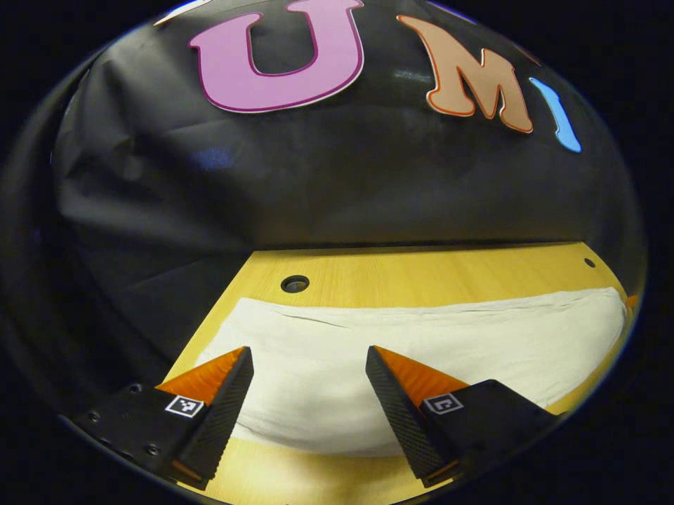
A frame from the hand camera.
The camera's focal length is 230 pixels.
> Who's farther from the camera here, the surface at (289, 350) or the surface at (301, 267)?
The surface at (301, 267), by depth.
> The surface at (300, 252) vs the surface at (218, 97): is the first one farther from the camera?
yes
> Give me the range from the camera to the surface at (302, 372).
That's 25.0 cm.
